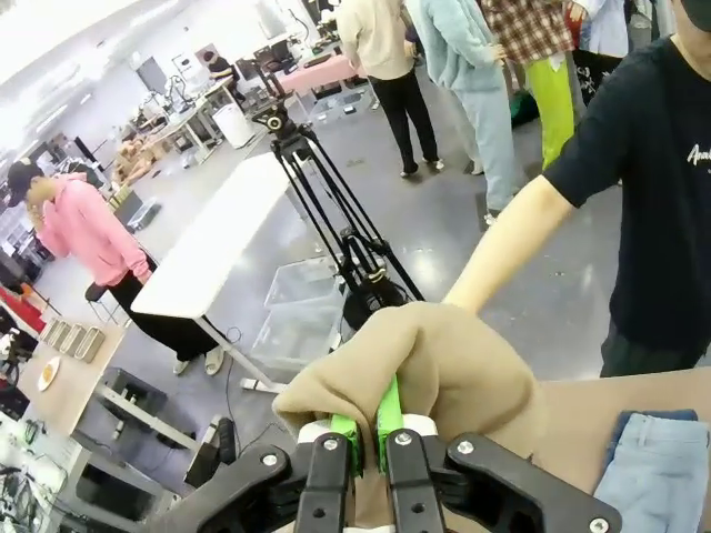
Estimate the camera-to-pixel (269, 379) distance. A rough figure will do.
229 cm

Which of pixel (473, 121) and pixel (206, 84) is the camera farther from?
pixel (206, 84)

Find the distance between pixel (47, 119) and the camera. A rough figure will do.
494 cm

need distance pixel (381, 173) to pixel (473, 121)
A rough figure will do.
148 cm

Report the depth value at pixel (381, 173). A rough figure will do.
332 cm

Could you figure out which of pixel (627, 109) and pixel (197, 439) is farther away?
pixel (197, 439)

